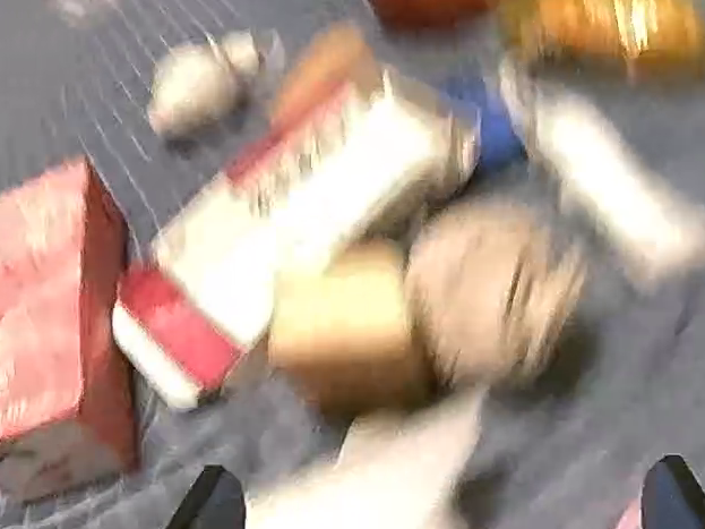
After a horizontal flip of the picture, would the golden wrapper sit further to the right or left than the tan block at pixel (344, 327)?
left
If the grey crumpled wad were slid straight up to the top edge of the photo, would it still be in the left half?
no
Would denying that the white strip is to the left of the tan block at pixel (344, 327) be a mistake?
no
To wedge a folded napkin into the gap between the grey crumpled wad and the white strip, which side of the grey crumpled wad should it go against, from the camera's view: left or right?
right
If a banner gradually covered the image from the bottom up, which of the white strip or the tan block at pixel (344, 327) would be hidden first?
the tan block
